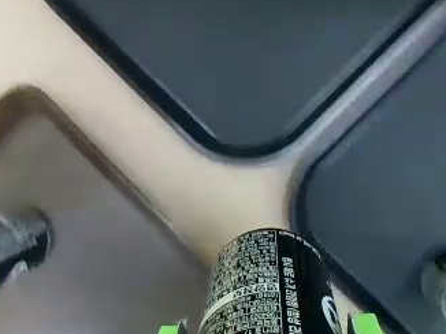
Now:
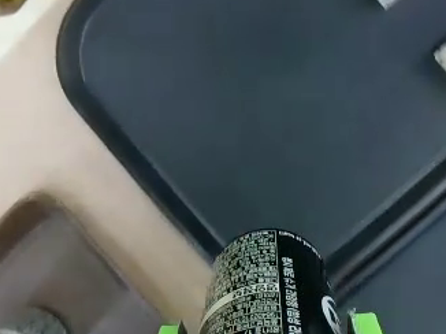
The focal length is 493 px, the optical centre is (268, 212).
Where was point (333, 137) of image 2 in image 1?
[291, 7]
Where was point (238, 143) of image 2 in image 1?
[204, 19]
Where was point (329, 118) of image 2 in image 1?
out of view
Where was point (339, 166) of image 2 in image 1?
[300, 33]
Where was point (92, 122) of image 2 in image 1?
[67, 14]
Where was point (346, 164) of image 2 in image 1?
[307, 31]
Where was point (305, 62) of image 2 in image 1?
out of view
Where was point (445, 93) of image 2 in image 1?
out of view
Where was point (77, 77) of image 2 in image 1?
out of view
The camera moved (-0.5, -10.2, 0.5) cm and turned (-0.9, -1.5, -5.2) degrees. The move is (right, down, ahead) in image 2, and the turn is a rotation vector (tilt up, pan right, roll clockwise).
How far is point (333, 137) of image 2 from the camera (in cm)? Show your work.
Same point in image 1: (291, 7)
Lens distortion: too large to triangulate
Depth ≈ 33.2 cm
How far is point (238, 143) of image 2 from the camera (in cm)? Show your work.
Same point in image 1: (204, 19)
Lens distortion: too large to triangulate
Depth ≈ 33.2 cm
